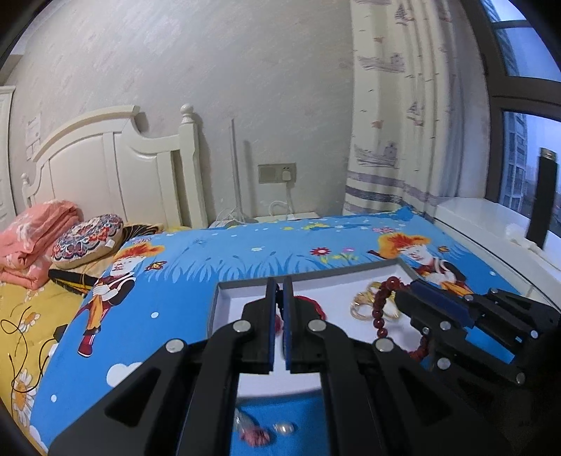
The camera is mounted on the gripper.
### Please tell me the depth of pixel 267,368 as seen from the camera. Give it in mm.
Its depth is about 67 mm.

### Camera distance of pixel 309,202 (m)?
Depth: 1.052 m.

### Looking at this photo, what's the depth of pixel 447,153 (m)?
It's about 0.458 m away.

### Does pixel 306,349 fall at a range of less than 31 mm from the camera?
no

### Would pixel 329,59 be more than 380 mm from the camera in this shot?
yes

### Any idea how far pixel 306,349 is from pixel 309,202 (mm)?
My estimate is 1007 mm.

